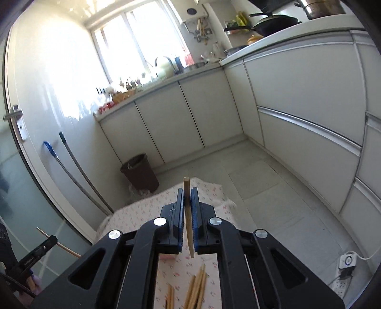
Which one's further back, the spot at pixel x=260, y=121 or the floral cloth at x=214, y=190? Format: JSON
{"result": "spot at pixel x=260, y=121"}
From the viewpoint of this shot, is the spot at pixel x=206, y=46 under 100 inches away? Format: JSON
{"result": true}
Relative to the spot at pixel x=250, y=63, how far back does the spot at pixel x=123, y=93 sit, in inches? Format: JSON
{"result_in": 20.6}
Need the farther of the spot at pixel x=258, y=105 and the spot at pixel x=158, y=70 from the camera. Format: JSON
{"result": "spot at pixel x=158, y=70"}
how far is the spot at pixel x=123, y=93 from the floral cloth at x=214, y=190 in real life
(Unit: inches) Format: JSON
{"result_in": 45.7}
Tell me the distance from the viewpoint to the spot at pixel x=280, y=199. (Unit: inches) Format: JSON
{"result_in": 25.9}
